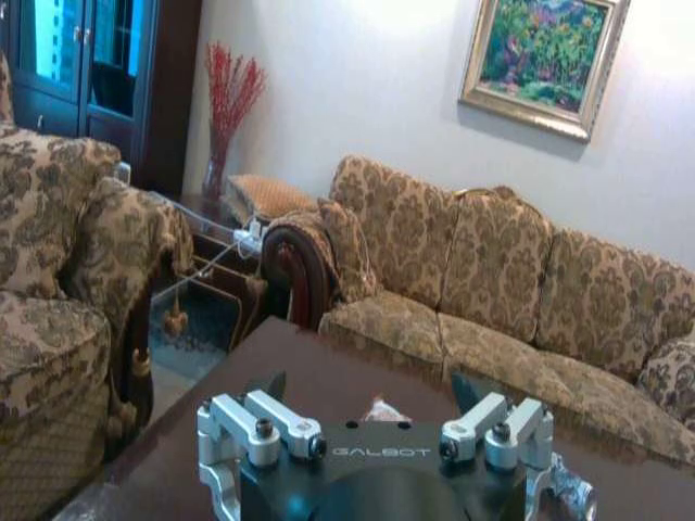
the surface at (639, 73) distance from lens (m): 2.01
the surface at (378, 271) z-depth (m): 2.00
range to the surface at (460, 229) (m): 2.00
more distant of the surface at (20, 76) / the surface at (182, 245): surface at (20, 76)
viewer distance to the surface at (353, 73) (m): 2.29
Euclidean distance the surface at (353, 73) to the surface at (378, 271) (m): 1.02
